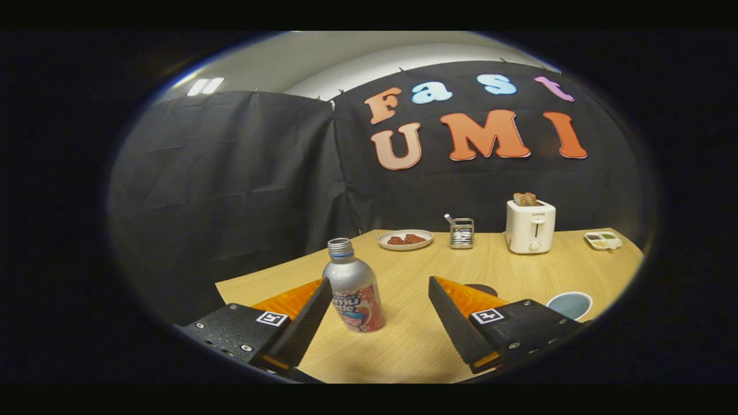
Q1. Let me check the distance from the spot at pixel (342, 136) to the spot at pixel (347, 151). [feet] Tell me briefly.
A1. Somewhere around 0.5 feet.

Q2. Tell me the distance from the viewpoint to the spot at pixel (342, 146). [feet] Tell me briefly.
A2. Approximately 4.2 feet.

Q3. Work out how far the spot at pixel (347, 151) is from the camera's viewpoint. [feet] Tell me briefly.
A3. It's roughly 4.1 feet from the lens.

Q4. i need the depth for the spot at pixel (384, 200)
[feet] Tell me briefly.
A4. Somewhere near 3.8 feet.

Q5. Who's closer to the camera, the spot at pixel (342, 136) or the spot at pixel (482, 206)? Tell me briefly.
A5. The spot at pixel (482, 206), it seems.

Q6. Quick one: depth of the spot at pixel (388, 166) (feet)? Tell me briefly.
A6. About 3.6 feet from the camera.

